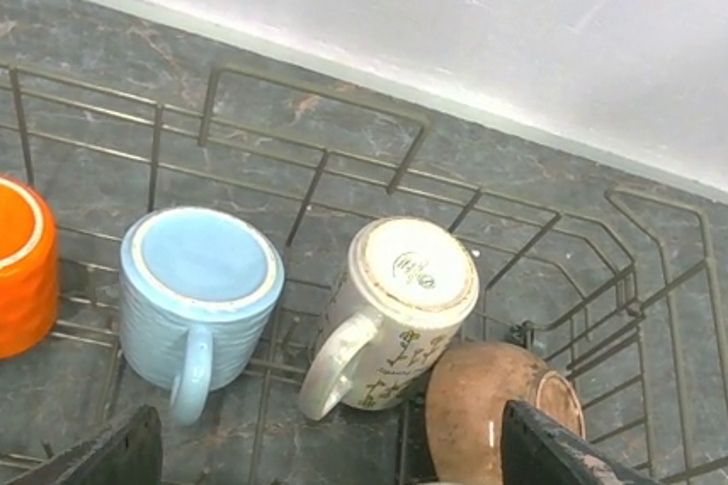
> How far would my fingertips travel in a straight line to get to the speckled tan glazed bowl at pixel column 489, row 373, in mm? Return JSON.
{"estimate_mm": 339}
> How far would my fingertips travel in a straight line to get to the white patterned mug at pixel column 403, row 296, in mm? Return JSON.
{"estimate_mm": 302}
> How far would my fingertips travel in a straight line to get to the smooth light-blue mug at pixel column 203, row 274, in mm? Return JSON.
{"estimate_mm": 321}
